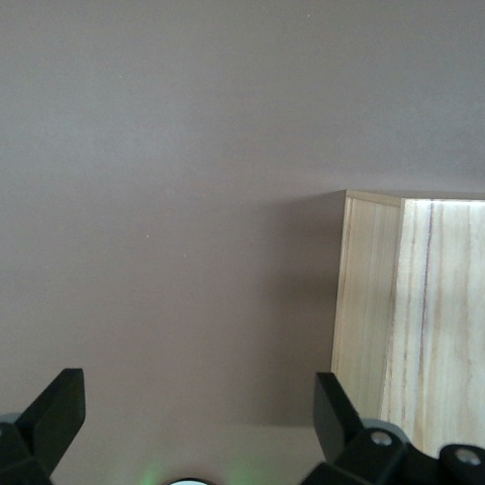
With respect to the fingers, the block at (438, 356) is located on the right.
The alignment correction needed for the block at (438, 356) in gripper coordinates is 24.4 cm right and 8.0 cm down.
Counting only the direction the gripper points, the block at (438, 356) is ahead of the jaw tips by 25.6 cm.
